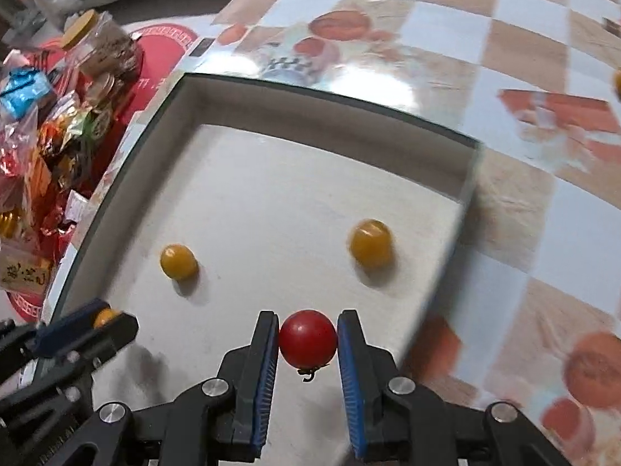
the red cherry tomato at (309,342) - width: 0.020 m
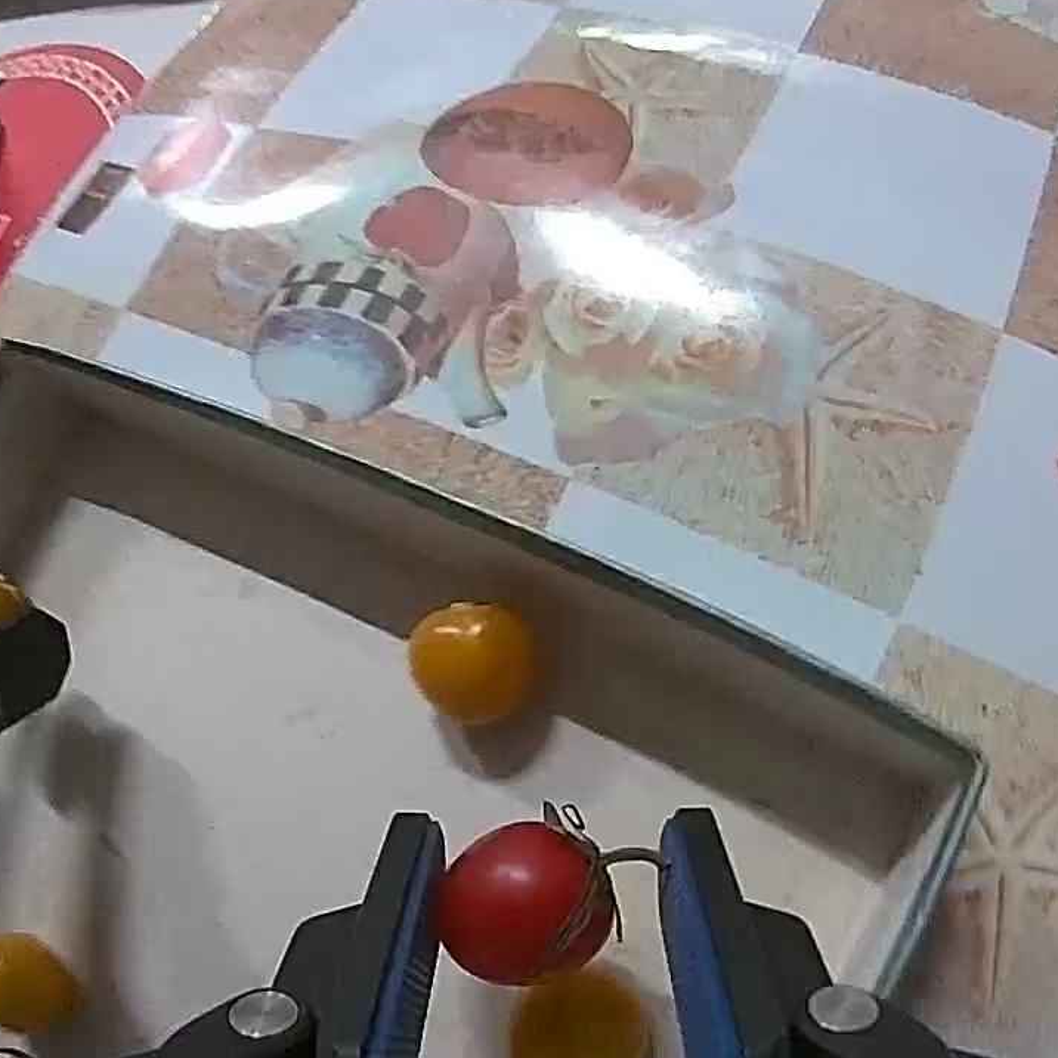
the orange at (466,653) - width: 0.021 m
